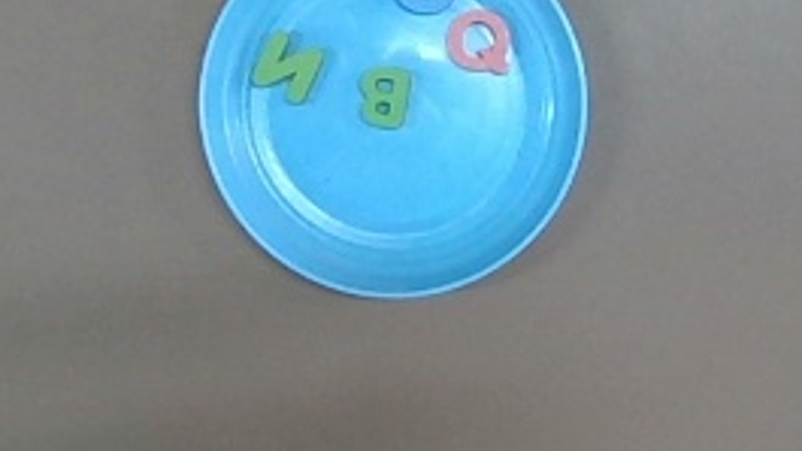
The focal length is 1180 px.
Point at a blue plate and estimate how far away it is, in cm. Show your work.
Position in the image: (394, 77)
Opposite edges: (201, 104), (585, 104)
Span in the image = 585 - 201 = 384 px
Real span ~ 19.7 cm
Depth = focal length * real span / span in the image = 1180 * 19.7 / 384 = 60.5 cm
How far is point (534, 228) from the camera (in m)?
0.60
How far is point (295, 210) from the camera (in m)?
0.61
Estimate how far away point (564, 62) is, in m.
0.60
